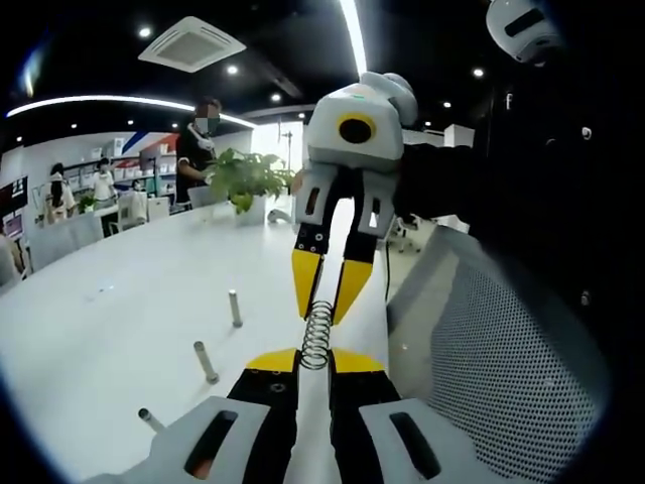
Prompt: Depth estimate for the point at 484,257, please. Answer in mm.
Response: The point at 484,257 sits about 191 mm away.

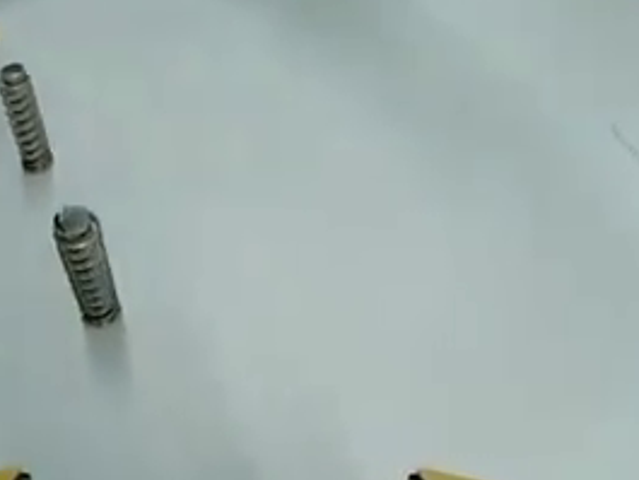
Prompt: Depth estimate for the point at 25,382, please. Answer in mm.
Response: The point at 25,382 sits about 158 mm away.

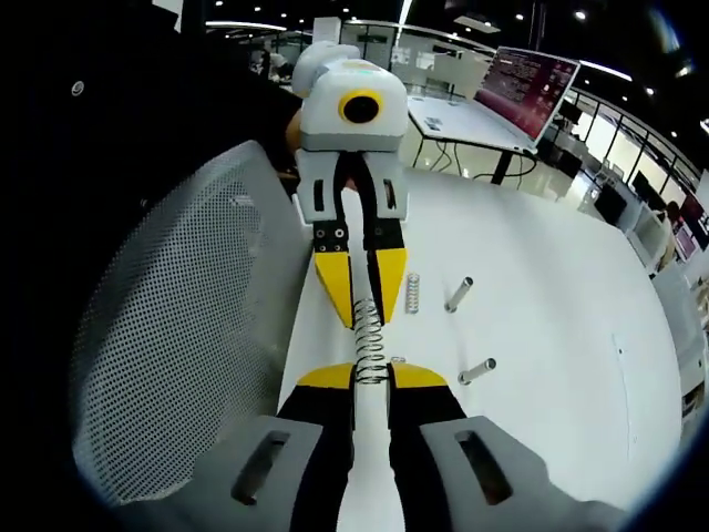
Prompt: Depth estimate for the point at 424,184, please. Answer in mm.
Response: The point at 424,184 sits about 485 mm away.

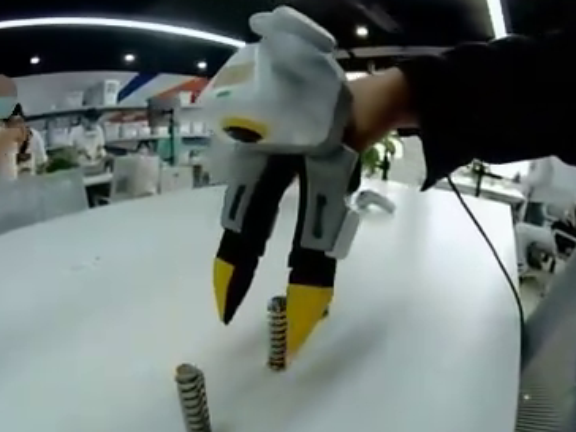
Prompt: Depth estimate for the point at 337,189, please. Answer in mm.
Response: The point at 337,189 sits about 203 mm away.

